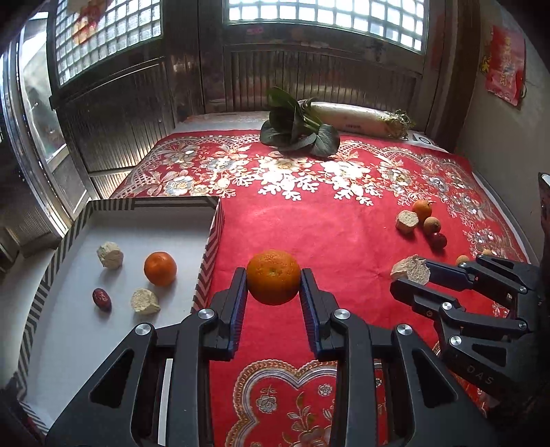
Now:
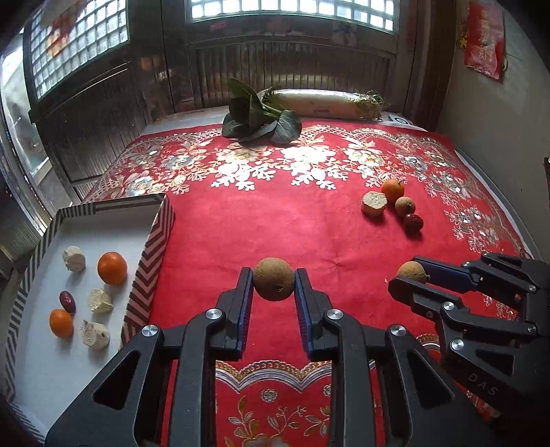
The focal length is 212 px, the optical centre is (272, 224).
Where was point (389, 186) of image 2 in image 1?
[420, 207]
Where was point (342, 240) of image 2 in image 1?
[381, 253]
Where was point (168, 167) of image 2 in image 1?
[209, 169]
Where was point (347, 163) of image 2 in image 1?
[380, 180]
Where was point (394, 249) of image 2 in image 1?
hidden
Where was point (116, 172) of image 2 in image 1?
[150, 168]
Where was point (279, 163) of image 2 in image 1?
[321, 176]
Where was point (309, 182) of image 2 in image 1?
[350, 197]
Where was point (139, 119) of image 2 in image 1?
[166, 116]
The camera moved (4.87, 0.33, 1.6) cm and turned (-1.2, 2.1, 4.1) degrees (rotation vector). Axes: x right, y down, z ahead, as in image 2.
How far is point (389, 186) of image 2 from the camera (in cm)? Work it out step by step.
Match in image 1: (420, 207)
Lens distortion: too large to triangulate
Estimated depth ≈ 23.9 cm
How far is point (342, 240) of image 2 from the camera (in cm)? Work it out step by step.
Match in image 1: (381, 253)
Lens distortion: too large to triangulate
Estimated depth ≈ 21.3 cm
